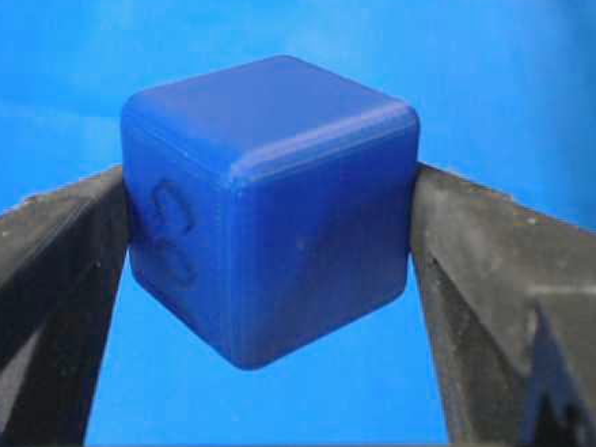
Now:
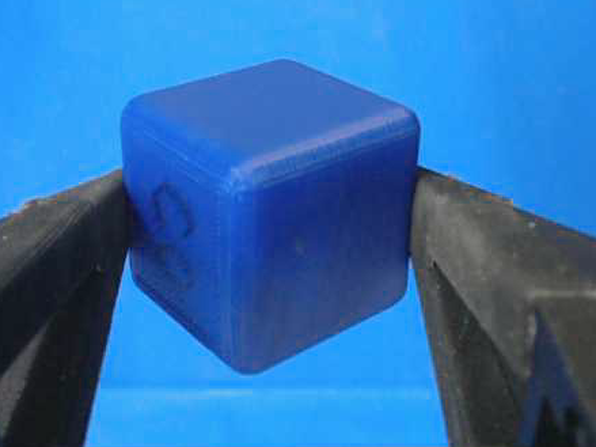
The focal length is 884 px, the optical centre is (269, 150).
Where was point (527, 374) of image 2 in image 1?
on the gripper
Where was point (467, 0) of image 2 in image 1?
hidden
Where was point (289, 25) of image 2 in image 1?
hidden
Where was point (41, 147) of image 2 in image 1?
hidden
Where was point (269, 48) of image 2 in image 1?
hidden
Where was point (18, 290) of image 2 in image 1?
on the gripper
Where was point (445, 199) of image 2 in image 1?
on the gripper
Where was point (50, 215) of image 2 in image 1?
on the gripper
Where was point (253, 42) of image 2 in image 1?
hidden
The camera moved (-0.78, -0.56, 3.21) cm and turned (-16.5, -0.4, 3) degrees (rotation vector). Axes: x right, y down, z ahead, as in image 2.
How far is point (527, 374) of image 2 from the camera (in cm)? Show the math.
Match in image 1: it moves with the camera, so can't triangulate
Depth ≈ 9.0 cm
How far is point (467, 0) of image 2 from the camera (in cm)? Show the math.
Match in image 1: hidden, so can't triangulate
Depth ≈ 48.7 cm
